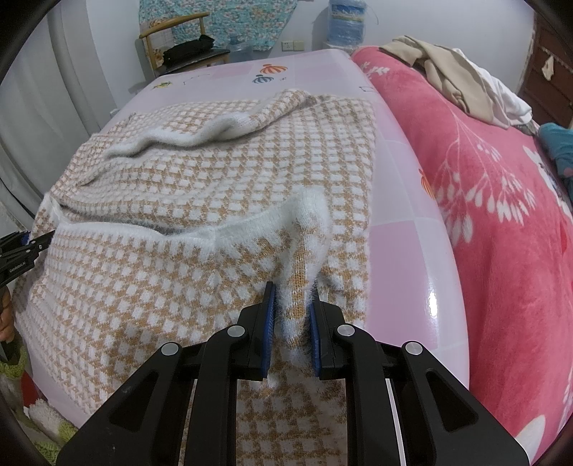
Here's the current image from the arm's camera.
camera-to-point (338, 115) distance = 196 millimetres
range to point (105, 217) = 143 millimetres
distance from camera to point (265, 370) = 67 millimetres
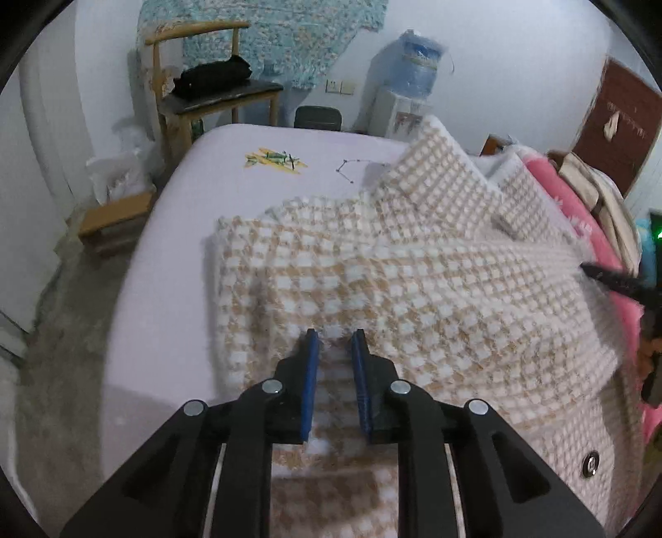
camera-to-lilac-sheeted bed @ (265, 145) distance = 263 millimetres
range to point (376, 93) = 1227 millimetres
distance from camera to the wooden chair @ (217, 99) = 578 millimetres
